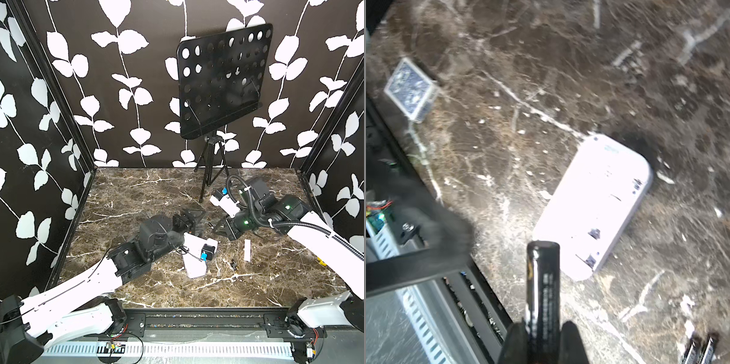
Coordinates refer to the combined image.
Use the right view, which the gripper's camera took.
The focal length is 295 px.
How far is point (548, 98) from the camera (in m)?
0.391
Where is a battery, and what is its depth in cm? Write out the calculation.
Location: (541, 289)
Opposite edges: (525, 324), (560, 324)
Size in the image = 560 - 525 = 35 px
Real size: about 1.0 cm
Depth = focal length * real size / size in the image = 295 * 1.0 / 35 = 8.4 cm
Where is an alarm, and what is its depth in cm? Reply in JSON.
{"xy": [595, 203], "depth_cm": 30.2}
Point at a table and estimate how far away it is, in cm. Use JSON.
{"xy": [713, 58], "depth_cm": 31.6}
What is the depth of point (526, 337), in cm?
8.6
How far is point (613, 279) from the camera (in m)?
0.328
